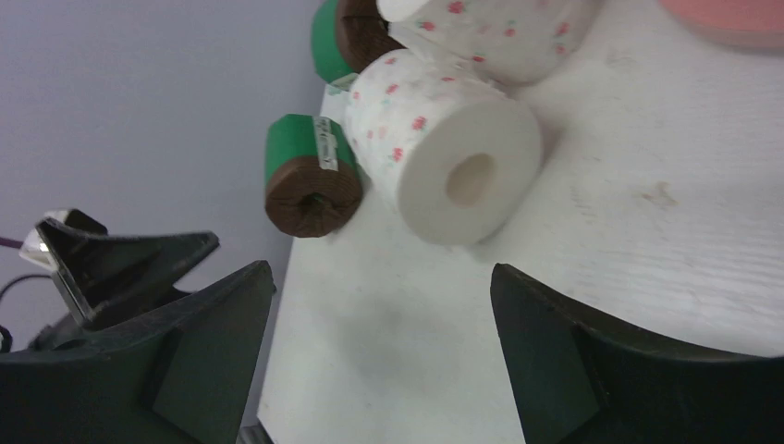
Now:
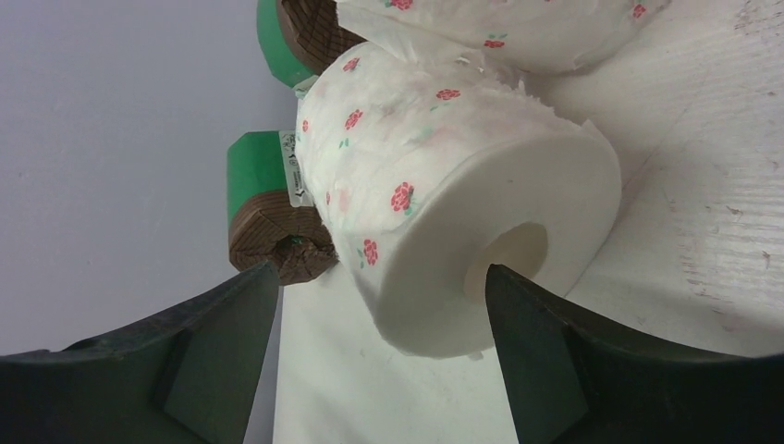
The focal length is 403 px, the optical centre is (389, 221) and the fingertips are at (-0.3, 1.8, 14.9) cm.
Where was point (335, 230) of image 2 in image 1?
[373, 150]
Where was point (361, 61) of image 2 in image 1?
[397, 59]
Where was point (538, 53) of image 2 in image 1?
[503, 68]
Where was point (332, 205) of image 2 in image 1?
[373, 136]
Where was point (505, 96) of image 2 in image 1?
[479, 83]
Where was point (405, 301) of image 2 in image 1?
[415, 187]
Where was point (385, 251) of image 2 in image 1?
[407, 151]
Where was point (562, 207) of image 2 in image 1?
[504, 147]
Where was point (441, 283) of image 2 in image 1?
[435, 181]
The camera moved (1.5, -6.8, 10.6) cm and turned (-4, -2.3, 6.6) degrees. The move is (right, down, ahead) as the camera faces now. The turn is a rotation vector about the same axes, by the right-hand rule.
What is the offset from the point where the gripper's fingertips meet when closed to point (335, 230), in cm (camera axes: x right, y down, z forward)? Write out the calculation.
Same point in image 1: (373, 150)
Lens distortion: small
Without the rotation = (373, 150) rotated by (4, 2.3, -6.6) degrees = (379, 122)
Shift in y = 122 − 230 = -108 px
Pixels from centre = 122 − 221 = -99 px
Depth = (focal length × move down − pixels from centre × move ahead) ÷ shift = (403 × (-6.8) − (-99) × 10.6) ÷ (-108) = (-2740.4 − (-1049.4)) ÷ (-108) = -1691 ÷ (-108) = 15.7 cm
Right of the camera = (x − centre x) × depth ÷ focal length = (335 − 389) × 15.7 ÷ 403 = -2.1 cm
Down from the camera = (y − centre y) × depth ÷ focal length = (230 − 221) × 15.7 ÷ 403 = 0.4 cm
From the fingertips = (right, down, depth) − fingertips = (-2.1, 0.4, 15.7) − (-0.3, 1.8, 14.9) = (-1.8, -1.4, 0.8) cm
If I closed now, would that point be between the fingertips? no
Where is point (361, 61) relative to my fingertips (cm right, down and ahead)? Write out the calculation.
Same point in image 1: (397, 59)
Lens distortion: small
Without the rotation = (397, 59) rotated by (4, 2.3, -6.6) degrees = (393, 24)
Shift in y = 24 − 61 = -37 px
Pixels from centre = 24 − 221 = -197 px
Depth = (focal length × move down − pixels from centre × move ahead) ÷ shift = (403 × (-6.8) − (-197) × 10.6) ÷ (-37) = (-2740.4 − (-2088.2)) ÷ (-37) = -652.2 ÷ (-37) = 17.6 cm
Right of the camera = (x − centre x) × depth ÷ focal length = (361 − 389) × 17.6 ÷ 403 = -1.2 cm
Down from the camera = (y − centre y) × depth ÷ focal length = (61 − 221) × 17.6 ÷ 403 = -7.0 cm
From the fingertips = (right, down, depth) − fingertips = (-1.2, -7.0, 17.6) − (-0.3, 1.8, 14.9) = (-0.9, -8.8, 2.7) cm
If I closed now, would that point be between the fingertips? no
